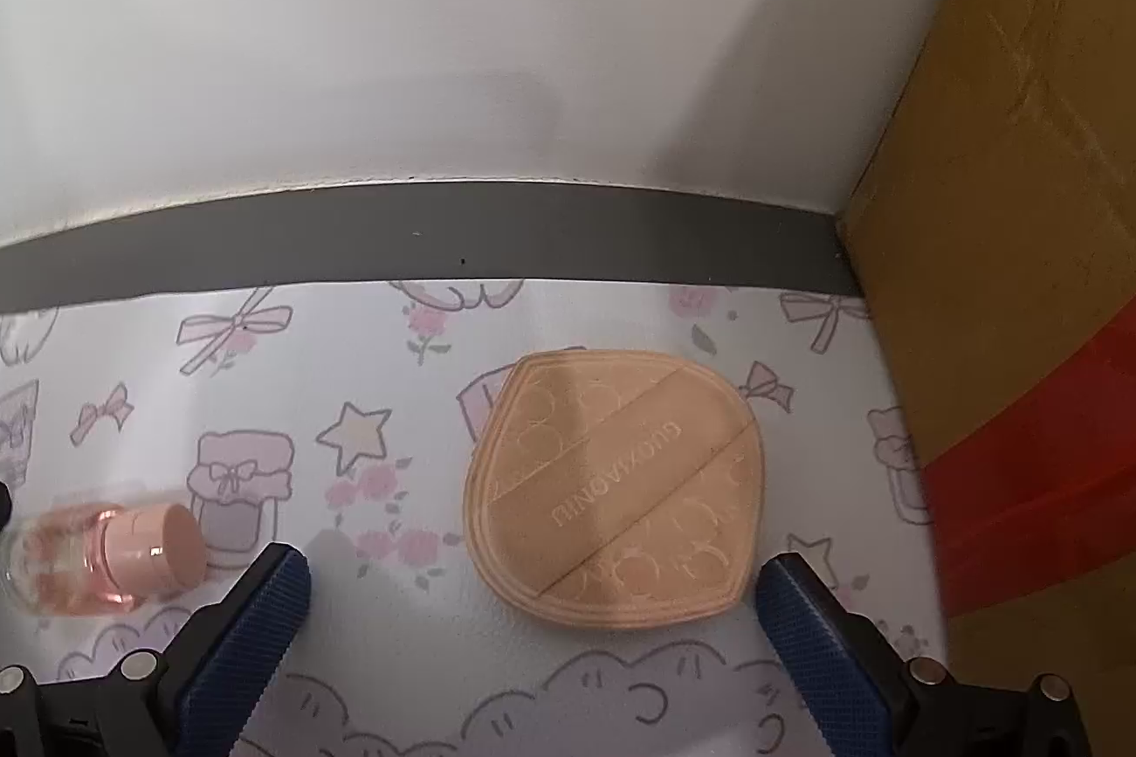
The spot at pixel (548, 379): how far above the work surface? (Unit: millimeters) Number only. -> 16
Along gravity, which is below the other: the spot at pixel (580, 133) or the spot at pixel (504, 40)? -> spot at pixel (580, 133)
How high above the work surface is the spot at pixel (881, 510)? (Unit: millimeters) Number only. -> 0
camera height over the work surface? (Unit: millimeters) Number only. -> 117
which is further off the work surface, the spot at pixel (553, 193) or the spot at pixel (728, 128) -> spot at pixel (728, 128)
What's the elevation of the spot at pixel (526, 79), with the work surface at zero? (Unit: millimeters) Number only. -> 39
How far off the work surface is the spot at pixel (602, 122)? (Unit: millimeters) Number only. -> 24
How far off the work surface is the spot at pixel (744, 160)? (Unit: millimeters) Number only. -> 15
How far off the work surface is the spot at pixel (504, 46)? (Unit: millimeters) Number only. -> 50
